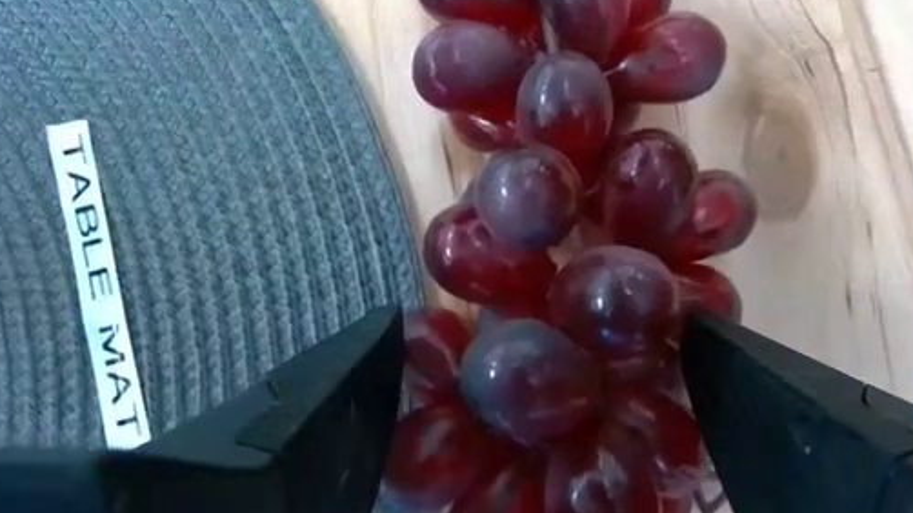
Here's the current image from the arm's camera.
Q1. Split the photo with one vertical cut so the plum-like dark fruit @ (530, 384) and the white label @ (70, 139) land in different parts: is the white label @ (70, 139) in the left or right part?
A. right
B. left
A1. B.

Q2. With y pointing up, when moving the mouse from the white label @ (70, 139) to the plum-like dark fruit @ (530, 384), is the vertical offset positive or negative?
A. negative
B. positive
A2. A.

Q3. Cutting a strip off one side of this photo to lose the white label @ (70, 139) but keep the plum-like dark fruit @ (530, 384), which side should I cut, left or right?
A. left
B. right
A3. A.

